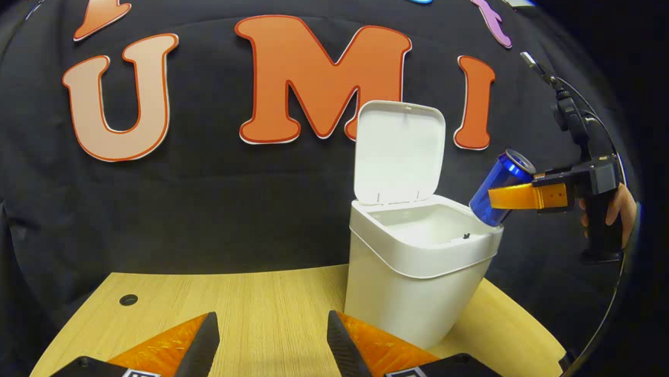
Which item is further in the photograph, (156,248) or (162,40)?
(156,248)

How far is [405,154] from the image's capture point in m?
0.449

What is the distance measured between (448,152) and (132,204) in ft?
2.603

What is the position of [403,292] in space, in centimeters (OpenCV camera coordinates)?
(9.6, 14.5, 28.2)

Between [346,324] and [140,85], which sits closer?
[346,324]

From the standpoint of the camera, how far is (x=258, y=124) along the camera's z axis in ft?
1.477

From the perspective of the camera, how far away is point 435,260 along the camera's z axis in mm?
267

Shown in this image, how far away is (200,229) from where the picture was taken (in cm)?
49.4

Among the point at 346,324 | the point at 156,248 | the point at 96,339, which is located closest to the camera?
the point at 346,324

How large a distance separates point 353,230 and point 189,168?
0.356m

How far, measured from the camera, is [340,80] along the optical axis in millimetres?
459

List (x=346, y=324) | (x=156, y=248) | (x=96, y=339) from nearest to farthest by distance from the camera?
(x=346, y=324), (x=96, y=339), (x=156, y=248)

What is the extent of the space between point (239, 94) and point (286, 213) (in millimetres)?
307

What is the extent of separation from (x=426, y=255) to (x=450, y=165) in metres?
0.421

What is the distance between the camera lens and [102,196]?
0.394 m

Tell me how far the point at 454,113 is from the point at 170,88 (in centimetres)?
65.4

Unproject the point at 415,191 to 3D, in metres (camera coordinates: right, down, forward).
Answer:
(0.164, 0.003, 0.477)

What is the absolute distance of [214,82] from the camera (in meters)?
0.396

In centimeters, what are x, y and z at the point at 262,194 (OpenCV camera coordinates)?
(-15.2, 1.3, 50.7)

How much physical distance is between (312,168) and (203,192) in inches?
9.53

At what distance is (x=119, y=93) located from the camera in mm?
335

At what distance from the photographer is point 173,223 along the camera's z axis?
471mm
